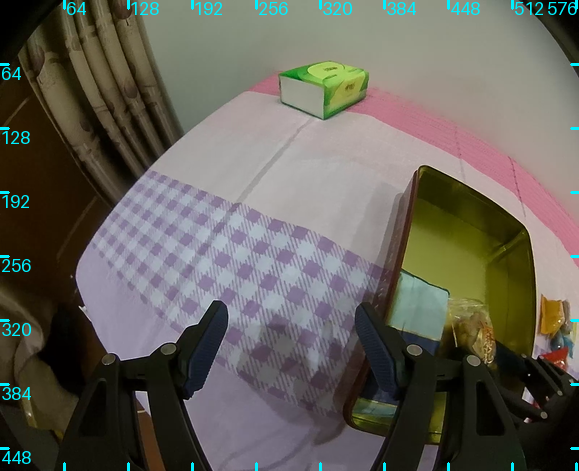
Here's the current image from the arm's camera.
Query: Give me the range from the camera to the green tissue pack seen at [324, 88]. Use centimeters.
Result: About 25.2 cm from the camera.
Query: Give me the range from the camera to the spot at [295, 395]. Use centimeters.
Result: The depth is 13.9 cm.
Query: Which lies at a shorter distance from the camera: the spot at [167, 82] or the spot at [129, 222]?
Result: The spot at [129, 222] is the nearer one.
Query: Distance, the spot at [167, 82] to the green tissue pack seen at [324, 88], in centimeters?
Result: My estimate is 71.4 cm.
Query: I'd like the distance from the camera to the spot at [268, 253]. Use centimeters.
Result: Its depth is about 19.4 cm.
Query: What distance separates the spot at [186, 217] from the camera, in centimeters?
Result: It's about 21.9 cm away.
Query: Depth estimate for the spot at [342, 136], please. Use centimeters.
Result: Around 27.5 cm.
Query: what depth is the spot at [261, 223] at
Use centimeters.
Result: About 21.0 cm.
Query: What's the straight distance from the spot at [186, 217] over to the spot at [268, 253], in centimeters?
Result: I get 10.2 cm.
